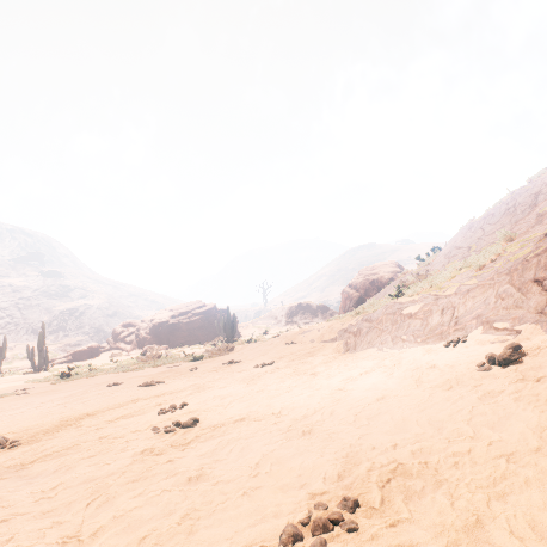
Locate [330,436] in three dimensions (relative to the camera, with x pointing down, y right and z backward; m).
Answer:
(1.68, 0.60, -4.18)

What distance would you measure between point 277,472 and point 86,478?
6.75ft

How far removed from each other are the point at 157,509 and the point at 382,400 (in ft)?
10.6

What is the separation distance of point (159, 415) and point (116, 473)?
8.97ft

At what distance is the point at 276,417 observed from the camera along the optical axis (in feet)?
17.8

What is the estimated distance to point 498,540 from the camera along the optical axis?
2129 millimetres

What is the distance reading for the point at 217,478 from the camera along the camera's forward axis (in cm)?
361

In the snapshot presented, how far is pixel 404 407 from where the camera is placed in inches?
187

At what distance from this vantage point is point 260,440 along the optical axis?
14.9 ft

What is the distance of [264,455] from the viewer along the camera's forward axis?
156 inches

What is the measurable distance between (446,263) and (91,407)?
37.1 feet

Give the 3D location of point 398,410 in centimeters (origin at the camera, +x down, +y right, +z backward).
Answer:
(160, 149, -470)

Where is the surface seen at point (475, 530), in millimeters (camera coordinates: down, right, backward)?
(1408, 1123, -2243)

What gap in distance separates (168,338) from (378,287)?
25.1m

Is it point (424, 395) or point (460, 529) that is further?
point (424, 395)

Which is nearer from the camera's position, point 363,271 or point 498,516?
point 498,516

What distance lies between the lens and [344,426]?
4.42m

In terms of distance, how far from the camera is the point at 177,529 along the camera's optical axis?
273 cm

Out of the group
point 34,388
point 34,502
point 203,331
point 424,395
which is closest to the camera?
point 34,502

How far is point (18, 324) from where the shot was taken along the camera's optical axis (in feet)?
227

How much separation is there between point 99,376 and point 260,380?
11.1 meters

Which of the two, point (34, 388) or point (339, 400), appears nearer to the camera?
point (339, 400)

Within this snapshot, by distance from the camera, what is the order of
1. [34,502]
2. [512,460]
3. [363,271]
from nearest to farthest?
1. [512,460]
2. [34,502]
3. [363,271]
